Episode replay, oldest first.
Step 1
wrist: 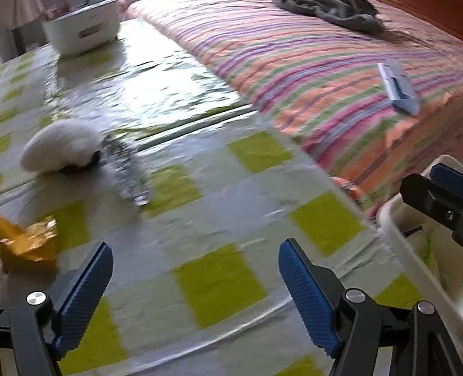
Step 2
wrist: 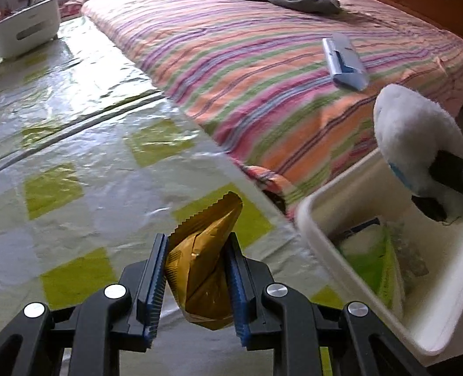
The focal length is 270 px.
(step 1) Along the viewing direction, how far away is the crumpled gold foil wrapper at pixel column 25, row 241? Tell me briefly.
17.4 centimeters or so.
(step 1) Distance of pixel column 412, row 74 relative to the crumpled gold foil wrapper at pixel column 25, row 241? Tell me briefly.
Around 74.7 centimeters, point to point.
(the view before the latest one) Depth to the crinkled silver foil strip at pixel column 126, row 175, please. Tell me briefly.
Maybe 26.3 centimeters.
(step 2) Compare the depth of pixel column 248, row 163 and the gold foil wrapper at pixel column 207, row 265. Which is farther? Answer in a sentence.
Pixel column 248, row 163 is further away.
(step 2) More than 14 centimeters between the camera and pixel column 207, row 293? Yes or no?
no
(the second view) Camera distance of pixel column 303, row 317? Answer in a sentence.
I'd estimate 7.2 centimeters.
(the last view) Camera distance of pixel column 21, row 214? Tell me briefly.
18.3 centimeters or so.
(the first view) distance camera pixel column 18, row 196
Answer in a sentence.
The depth is 24.3 centimeters.
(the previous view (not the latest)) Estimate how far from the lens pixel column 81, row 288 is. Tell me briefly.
Looks like 7.8 centimeters.
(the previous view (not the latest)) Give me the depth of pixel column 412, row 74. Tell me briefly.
48.7 centimeters or so.
